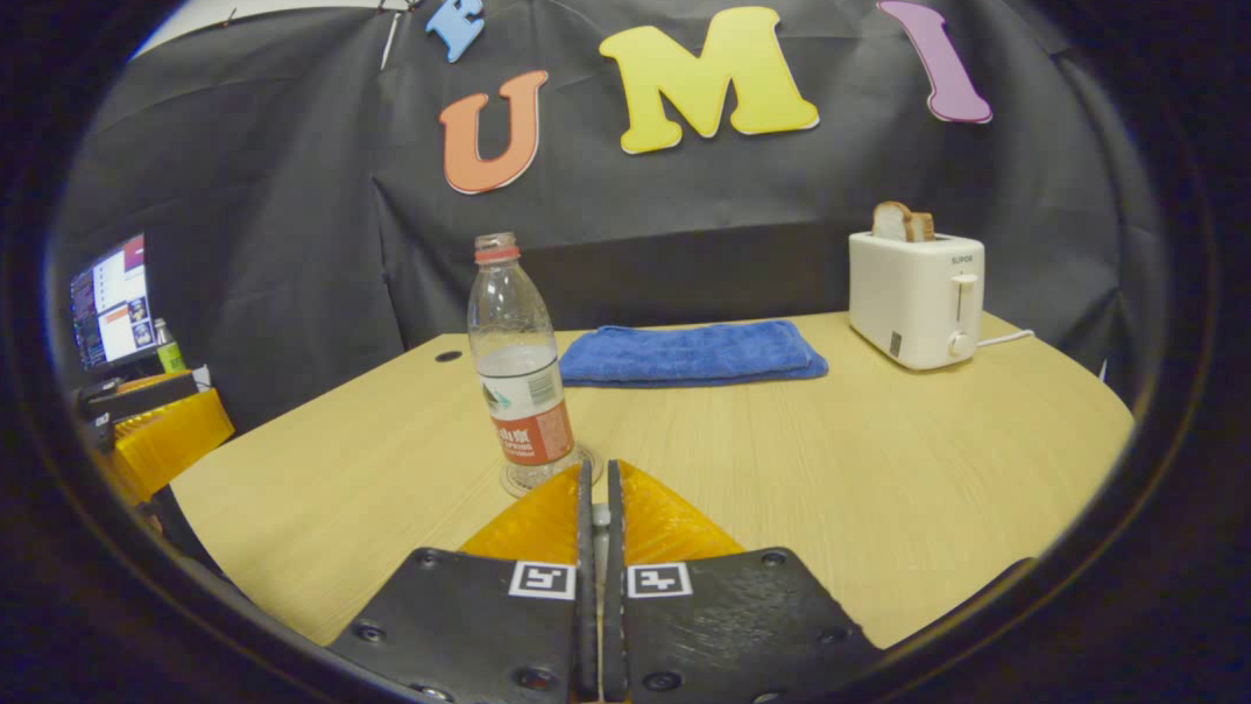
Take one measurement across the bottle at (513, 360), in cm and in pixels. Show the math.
Actual span: about 6.0 cm
Edges: (476, 368), (556, 351)
Span in pixels = sqrt((556 - 476)^2 + (368 - 351)^2) = 82 px
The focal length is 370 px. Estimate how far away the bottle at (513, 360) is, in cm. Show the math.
Depth = focal length * actual span / span in pixels = 370 * 6.0 / 82 = 27.1 cm
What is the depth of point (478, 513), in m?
0.251
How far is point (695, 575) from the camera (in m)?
0.062
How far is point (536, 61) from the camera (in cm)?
65.9
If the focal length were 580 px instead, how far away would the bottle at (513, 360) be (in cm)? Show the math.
Depth = focal length * actual span / span in pixels = 580 * 6.0 / 82 = 42.4 cm
